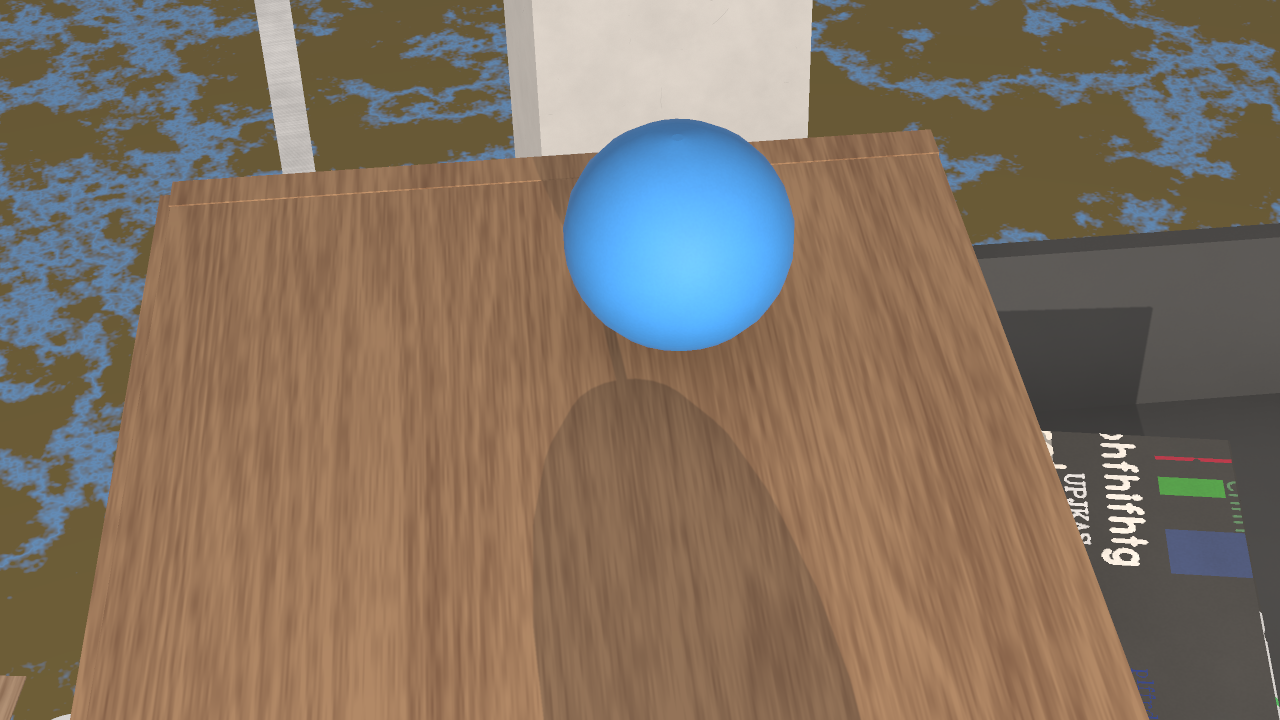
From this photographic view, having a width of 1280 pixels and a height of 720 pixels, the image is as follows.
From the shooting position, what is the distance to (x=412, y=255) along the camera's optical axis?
2.054 ft

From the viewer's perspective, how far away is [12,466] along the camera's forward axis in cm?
217.4

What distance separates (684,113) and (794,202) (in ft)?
4.193

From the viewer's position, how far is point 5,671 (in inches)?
76.47

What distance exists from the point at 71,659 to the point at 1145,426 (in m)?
1.470

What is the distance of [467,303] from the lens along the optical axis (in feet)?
1.988

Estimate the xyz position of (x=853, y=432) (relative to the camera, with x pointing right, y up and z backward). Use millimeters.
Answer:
(60, -20, -556)

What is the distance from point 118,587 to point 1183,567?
288 millimetres

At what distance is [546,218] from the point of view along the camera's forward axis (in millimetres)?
640

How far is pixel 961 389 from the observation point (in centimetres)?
56.9

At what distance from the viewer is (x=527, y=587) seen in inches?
20.17

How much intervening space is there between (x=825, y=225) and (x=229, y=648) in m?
0.240

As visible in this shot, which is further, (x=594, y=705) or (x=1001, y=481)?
(x=1001, y=481)

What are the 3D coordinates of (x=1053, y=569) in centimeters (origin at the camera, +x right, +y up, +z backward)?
(10.7, -5.4, -51.3)

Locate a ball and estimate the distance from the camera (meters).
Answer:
(678, 235), 0.540 meters

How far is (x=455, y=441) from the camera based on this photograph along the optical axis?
557 millimetres

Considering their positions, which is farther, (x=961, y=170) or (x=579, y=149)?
(x=961, y=170)

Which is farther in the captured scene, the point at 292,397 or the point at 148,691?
the point at 292,397
